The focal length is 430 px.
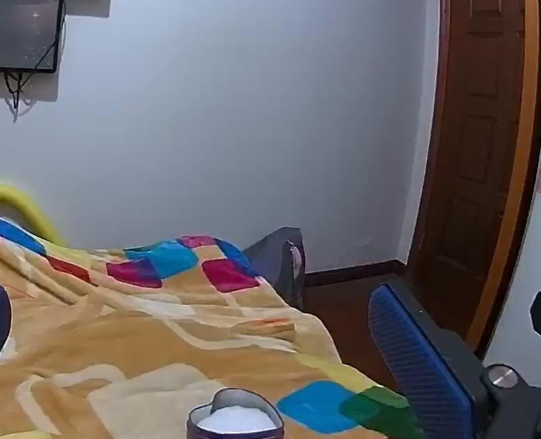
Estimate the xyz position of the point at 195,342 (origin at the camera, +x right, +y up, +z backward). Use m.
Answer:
(-0.103, -0.180, -0.603)

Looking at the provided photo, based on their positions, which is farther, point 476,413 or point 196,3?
point 196,3

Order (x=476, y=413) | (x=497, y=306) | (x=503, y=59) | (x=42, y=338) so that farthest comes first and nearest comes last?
1. (x=503, y=59)
2. (x=497, y=306)
3. (x=42, y=338)
4. (x=476, y=413)

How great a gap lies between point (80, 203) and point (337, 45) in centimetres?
134.5

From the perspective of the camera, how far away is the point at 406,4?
2.043 metres

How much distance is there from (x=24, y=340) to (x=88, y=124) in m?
1.116

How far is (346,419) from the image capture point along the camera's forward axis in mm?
485

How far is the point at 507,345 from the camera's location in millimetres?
1239

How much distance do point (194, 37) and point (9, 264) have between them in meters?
1.193

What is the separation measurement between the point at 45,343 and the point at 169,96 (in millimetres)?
1258

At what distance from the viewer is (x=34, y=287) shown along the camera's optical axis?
706 millimetres

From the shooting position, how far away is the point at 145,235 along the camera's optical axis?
1714 millimetres

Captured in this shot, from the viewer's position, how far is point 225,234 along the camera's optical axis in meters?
1.897

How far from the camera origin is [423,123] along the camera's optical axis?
7.514 ft

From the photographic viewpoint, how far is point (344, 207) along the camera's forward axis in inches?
86.61

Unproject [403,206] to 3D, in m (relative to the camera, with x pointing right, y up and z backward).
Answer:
(0.780, 0.059, -2.440)

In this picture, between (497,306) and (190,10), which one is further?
(190,10)

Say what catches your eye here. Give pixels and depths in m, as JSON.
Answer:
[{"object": "wooden door", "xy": [476, 104], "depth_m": 1.953}, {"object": "patchwork blanket", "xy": [120, 342], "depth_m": 0.544}, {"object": "open purple heart-shaped tin", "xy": [235, 423], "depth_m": 0.440}]
